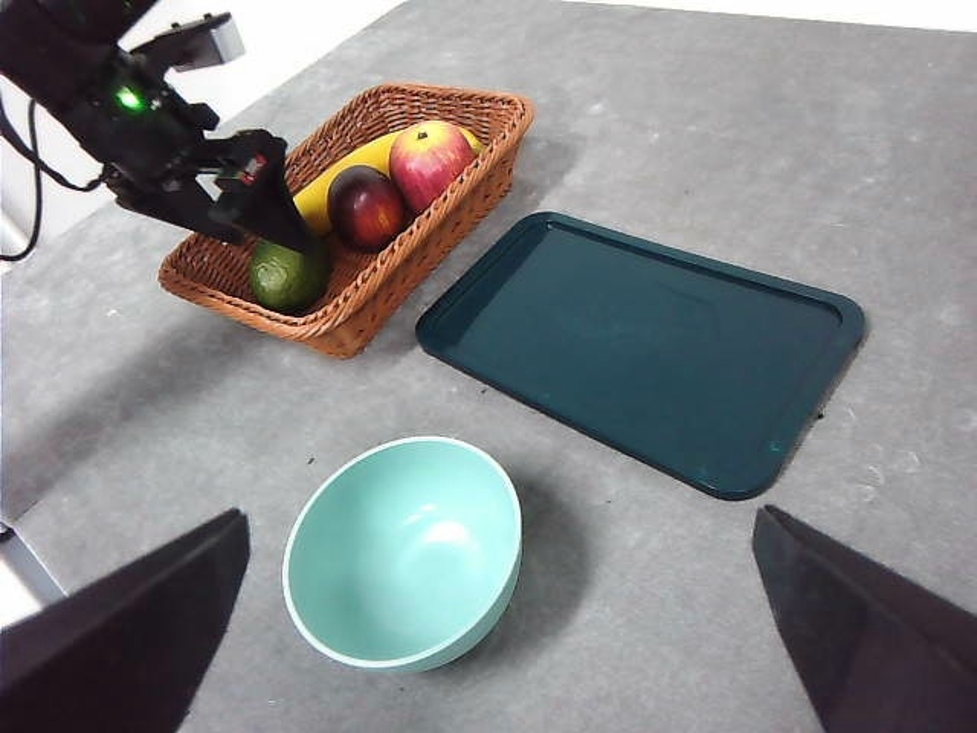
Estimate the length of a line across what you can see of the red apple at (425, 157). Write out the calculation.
Physical size: about 6.6 cm
Edge pixels: (397, 186), (457, 126)
Size in pixels = sqrt((457 - 397)^2 + (186 - 126)^2) = 85 px
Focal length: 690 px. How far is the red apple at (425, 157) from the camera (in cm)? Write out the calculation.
Distance = focal length * physical size / size in pixels = 690 * 6.6 / 85 = 53.6 cm
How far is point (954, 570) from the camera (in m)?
0.322
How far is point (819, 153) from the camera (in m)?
0.545
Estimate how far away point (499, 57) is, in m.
0.781
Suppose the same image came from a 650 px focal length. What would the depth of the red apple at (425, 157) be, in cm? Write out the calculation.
Distance = focal length * physical size / size in pixels = 650 * 6.6 / 85 = 50.5 cm
